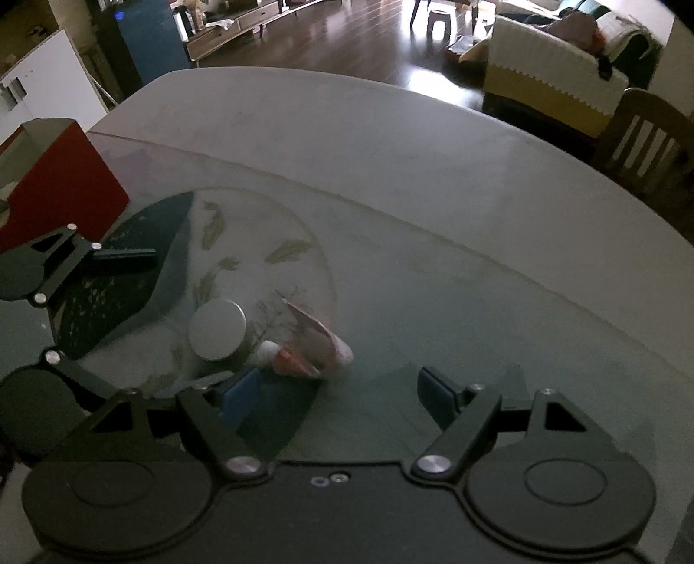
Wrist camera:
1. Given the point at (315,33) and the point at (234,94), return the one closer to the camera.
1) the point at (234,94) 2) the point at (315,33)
1
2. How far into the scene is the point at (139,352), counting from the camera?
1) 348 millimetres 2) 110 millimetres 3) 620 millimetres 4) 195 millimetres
4
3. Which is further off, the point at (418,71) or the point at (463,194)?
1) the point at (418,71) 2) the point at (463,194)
1
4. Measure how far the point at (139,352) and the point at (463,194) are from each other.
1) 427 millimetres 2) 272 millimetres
2
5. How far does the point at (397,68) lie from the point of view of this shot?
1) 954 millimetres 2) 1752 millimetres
2
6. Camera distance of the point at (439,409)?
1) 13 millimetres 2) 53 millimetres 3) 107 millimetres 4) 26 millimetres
3
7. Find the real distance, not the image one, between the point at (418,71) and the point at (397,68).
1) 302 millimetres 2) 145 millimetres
2
